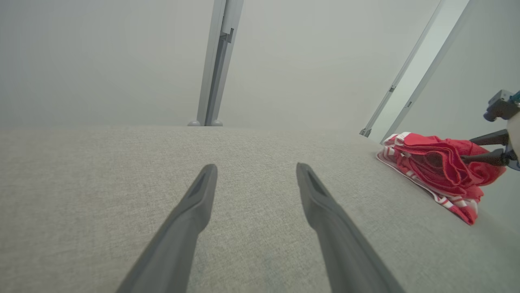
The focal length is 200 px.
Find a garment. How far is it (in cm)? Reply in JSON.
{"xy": [421, 156], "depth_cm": 33.5}
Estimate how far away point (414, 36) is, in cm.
93.2
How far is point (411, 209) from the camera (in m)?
0.26
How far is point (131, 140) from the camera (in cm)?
22.0
